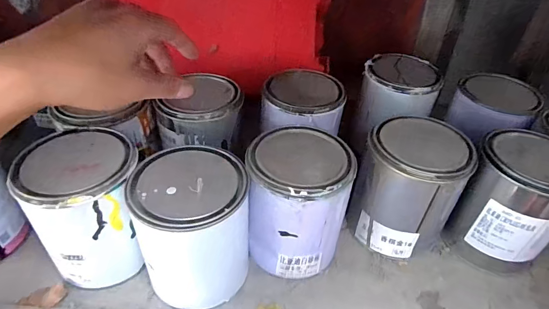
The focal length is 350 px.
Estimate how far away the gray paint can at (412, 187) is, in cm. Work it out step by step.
Edge pixels: (438, 119), (373, 251)
Real span ≈ 16.8 cm
Span in the image = sqrt((438 - 373)^2 + (251 - 119)^2) = 147 px
Distance from the camera = focal length * real span / span in the image = 350 * 16.8 / 147 = 40.0 cm
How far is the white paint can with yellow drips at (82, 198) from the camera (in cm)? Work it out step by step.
Edge pixels: (81, 127), (81, 288)
Real span ≈ 16.4 cm
Span in the image = 288 - 127 = 161 px
Distance from the camera = focal length * real span / span in the image = 350 * 16.4 / 161 = 35.7 cm
